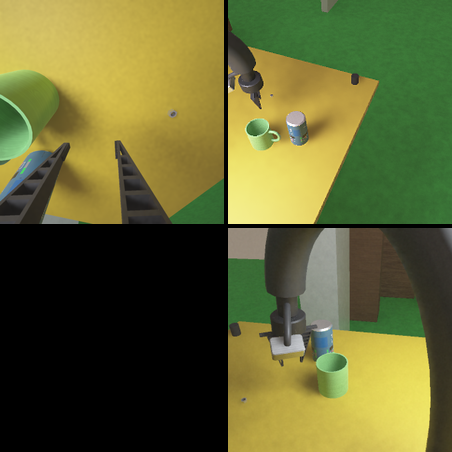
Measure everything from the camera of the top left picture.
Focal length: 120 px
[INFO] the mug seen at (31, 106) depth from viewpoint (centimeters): 12
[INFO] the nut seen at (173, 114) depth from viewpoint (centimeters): 22
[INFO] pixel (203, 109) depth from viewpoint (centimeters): 22
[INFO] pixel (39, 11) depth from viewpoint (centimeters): 15
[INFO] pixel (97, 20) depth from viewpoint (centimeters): 15
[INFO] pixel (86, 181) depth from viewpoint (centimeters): 28
